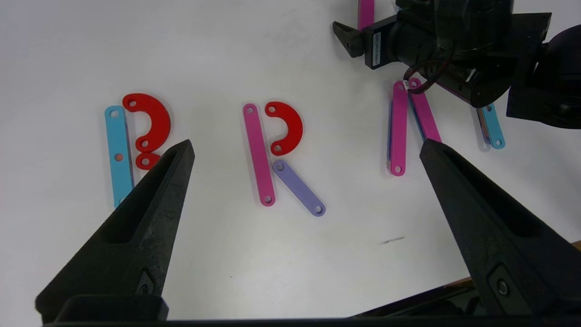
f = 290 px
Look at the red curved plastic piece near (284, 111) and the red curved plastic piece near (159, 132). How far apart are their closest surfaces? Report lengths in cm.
11.6
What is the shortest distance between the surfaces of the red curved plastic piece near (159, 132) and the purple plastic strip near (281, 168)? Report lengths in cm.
12.9
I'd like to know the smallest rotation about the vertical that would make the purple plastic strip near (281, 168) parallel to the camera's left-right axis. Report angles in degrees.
47
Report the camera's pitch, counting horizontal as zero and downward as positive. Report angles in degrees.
78
